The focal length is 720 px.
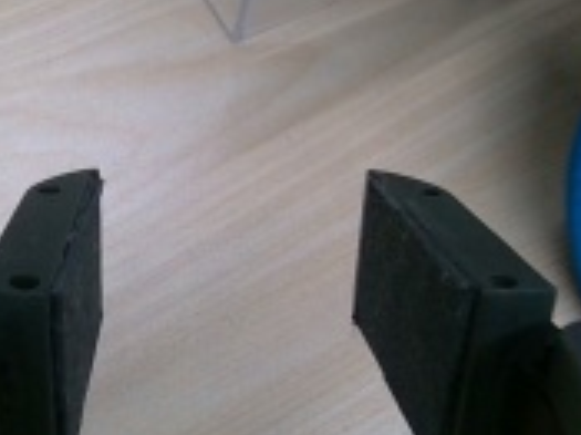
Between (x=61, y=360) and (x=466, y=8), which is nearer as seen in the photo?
(x=61, y=360)

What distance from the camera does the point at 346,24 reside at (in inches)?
8.46

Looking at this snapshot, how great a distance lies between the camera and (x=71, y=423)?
0.083m

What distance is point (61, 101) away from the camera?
185 millimetres

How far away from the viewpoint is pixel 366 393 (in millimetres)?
174

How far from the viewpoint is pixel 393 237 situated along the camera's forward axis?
0.103 metres

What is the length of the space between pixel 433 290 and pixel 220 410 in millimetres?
89

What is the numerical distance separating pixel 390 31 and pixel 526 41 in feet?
0.137

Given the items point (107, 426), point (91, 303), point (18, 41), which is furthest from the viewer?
point (18, 41)

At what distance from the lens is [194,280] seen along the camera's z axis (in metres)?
0.175

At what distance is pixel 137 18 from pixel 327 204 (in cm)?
7.5

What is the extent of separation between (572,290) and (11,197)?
0.146 m

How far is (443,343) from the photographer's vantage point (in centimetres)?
8.7

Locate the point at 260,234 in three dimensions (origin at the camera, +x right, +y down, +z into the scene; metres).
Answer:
(-0.008, 0.004, 0.183)

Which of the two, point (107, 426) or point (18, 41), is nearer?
point (107, 426)

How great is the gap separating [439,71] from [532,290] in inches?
5.65

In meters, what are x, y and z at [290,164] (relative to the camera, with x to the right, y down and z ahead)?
(-0.001, -0.014, 0.193)

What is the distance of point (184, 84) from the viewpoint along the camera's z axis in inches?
7.69

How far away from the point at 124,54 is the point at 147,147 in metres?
0.029

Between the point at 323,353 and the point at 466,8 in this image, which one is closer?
the point at 323,353

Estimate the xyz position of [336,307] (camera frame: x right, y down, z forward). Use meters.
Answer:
(0.011, 0.022, 0.181)

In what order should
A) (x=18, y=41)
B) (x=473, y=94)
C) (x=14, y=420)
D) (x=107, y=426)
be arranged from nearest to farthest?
1. (x=14, y=420)
2. (x=107, y=426)
3. (x=18, y=41)
4. (x=473, y=94)

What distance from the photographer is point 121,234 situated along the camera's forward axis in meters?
0.175
